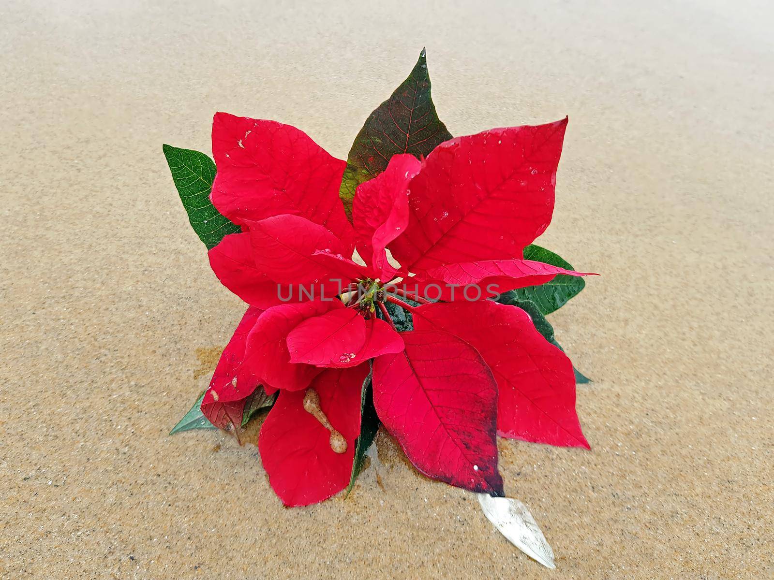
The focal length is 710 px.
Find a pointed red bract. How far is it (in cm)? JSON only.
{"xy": [482, 279], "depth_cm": 28.5}
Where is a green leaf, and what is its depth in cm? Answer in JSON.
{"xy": [394, 132], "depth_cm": 32.4}
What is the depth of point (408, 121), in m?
0.322
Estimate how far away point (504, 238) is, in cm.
28.4
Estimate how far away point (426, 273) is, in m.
0.300
